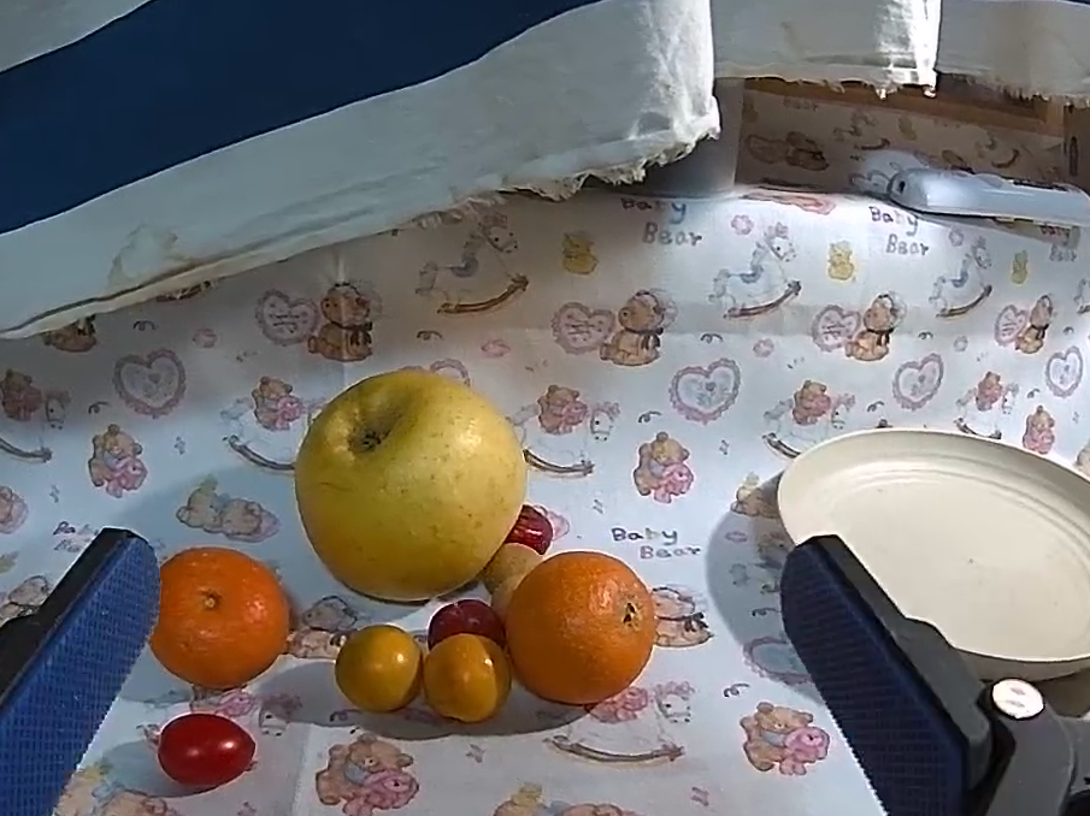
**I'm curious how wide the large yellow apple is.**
approx. 82 mm

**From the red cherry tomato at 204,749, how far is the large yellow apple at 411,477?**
approx. 111 mm

